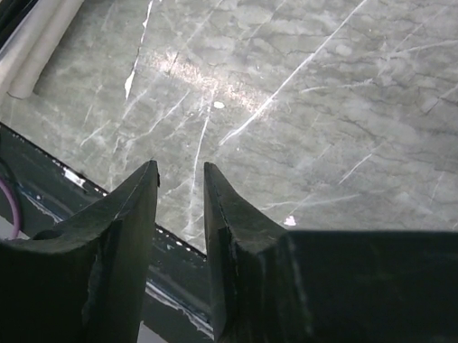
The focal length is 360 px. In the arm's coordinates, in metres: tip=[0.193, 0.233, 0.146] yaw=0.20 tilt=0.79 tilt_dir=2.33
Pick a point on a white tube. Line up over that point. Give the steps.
White tube: pixel (29, 73)
Where the gripper would land: (273, 114)
Gap right in the picture ≈ -0.231 m
Gap up in the picture ≈ 0.025 m
Picture right, in the arm's axes = (cos(yaw), sin(yaw)) = (cos(0.20), sin(0.20)) = (0.980, 0.199)
Picture up, in the arm's axes = (-sin(yaw), cos(yaw)) = (-0.199, 0.980)
Move = gap right × picture right + gap up × picture up = -0.231 × (0.980, 0.199) + 0.025 × (-0.199, 0.980) = (-0.231, -0.021) m
Goal = tip + move = (0.193, 0.233) + (-0.231, -0.021) = (-0.038, 0.212) m
Distance to move = √((-0.231)² + (-0.021)²) = 0.232 m
Already lined up (within 0.02 m)? 0.232 ≥ 0.02, so no
